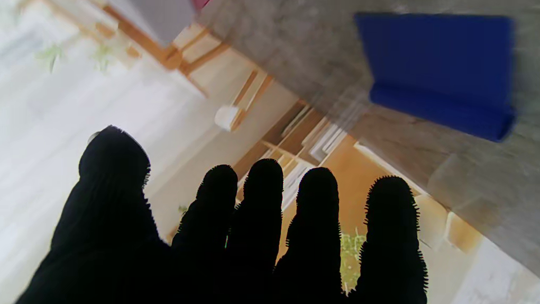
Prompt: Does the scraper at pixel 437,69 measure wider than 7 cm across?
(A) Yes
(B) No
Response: A

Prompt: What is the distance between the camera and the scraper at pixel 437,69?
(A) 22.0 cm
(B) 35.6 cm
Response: A

